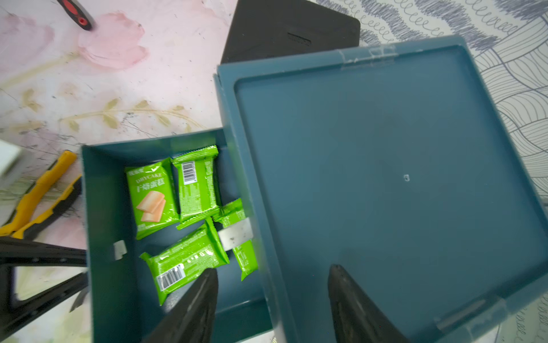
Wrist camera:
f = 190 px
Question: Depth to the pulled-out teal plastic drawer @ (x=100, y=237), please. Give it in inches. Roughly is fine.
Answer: about 7 in

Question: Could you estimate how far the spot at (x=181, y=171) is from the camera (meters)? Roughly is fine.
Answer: about 0.24 m

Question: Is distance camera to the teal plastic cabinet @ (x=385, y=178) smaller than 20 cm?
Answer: yes

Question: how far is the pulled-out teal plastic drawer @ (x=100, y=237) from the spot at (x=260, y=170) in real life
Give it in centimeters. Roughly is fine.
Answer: about 18 cm

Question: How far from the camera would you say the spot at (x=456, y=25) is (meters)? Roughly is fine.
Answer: about 0.33 m

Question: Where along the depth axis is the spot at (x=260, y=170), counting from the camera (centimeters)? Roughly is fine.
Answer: about 11 cm

